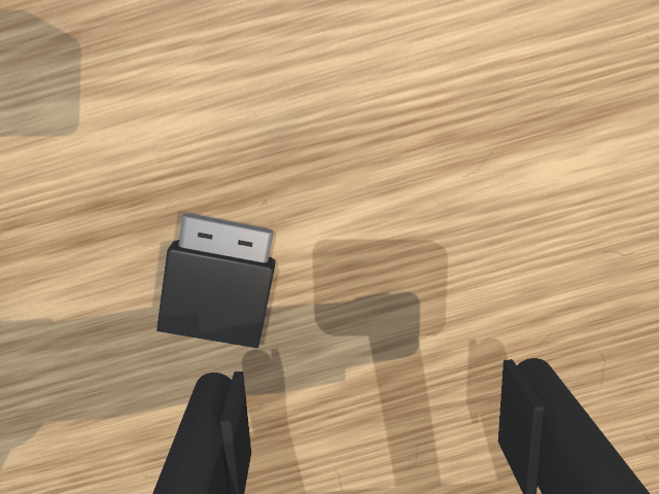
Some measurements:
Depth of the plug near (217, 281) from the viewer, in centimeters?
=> 16.5 cm
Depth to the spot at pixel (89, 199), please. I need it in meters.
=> 0.166 m
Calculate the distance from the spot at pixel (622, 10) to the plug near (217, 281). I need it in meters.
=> 0.142 m
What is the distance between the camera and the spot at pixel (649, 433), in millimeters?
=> 203 mm
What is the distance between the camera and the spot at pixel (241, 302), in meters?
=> 0.168 m
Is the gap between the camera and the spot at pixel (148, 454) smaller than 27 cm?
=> yes
